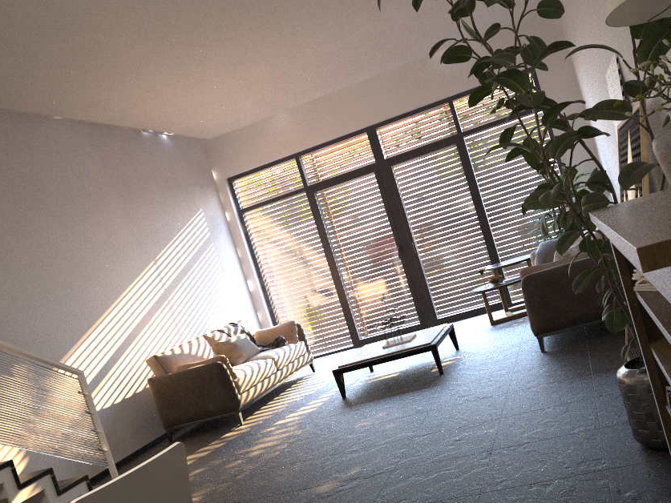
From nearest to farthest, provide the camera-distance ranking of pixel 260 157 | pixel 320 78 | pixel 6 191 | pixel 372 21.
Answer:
pixel 6 191
pixel 372 21
pixel 320 78
pixel 260 157

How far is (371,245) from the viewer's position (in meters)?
10.1

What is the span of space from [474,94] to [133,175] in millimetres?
5621

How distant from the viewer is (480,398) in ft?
16.9

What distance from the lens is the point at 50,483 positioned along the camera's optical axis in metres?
4.79

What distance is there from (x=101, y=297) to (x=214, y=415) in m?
1.68

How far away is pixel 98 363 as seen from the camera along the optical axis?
6.97 m

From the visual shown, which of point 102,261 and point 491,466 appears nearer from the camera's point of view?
point 491,466

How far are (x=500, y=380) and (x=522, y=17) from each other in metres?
2.95

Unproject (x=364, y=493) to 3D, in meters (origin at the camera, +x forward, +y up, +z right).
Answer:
(3.86, -1.35, 0.16)

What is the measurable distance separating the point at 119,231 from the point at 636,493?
6402 millimetres

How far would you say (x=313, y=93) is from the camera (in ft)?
30.5

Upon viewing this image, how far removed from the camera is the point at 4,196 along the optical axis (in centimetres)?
653

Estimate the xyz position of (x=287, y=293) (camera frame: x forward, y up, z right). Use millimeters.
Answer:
(10513, -625, -710)

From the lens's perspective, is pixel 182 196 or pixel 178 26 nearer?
pixel 178 26

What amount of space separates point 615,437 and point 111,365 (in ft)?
16.9

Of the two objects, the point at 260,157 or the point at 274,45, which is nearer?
the point at 274,45

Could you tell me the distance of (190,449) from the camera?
6.58 m

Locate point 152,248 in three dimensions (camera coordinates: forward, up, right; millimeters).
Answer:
(8465, 28, -2150)

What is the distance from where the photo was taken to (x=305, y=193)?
10.3 m

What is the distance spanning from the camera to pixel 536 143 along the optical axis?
13.4 ft

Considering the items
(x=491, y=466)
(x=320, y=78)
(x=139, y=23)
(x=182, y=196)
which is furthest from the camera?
(x=182, y=196)

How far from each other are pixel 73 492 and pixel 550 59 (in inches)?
288
